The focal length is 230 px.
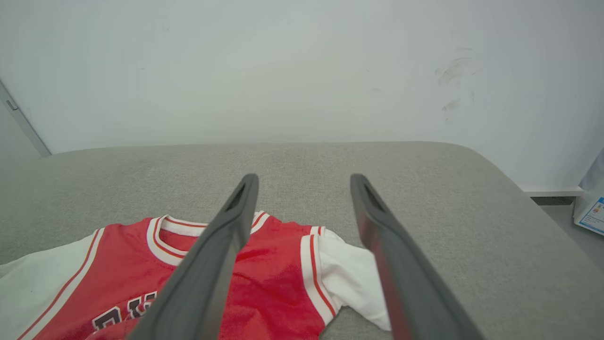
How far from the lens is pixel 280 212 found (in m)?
0.325

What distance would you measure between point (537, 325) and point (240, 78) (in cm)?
71.1

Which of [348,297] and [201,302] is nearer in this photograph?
[201,302]

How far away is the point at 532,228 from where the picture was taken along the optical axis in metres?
0.294

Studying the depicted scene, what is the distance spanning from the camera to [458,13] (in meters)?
0.519

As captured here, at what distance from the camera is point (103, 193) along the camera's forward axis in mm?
394

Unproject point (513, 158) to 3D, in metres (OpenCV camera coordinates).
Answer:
(0.668, -0.026, 0.698)

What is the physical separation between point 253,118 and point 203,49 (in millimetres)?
221

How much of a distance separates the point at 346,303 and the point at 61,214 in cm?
45.5

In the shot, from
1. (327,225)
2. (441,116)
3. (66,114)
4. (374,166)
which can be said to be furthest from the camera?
(66,114)

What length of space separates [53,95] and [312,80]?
33.35 inches

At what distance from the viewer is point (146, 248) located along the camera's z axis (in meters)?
0.278

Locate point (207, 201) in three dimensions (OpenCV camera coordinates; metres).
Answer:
(-0.143, 0.053, 0.355)

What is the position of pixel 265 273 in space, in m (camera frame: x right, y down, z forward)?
(-0.032, 0.099, 0.213)

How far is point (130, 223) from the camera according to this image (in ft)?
1.068

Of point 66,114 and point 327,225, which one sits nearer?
point 327,225

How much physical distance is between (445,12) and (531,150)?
1.666 feet

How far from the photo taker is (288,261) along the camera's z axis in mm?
214

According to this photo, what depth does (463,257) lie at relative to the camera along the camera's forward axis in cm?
26.0

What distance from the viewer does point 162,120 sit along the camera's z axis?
73.0 centimetres

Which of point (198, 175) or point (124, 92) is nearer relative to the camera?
point (198, 175)

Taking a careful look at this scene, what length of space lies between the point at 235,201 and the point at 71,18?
2.916 ft

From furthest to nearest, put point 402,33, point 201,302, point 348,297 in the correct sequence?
point 402,33 → point 348,297 → point 201,302
